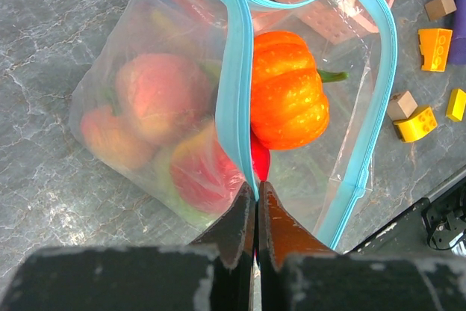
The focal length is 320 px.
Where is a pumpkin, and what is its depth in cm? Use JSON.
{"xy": [288, 99], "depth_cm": 19.5}
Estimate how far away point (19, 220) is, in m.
0.295
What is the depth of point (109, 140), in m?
0.315
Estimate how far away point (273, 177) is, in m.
0.404
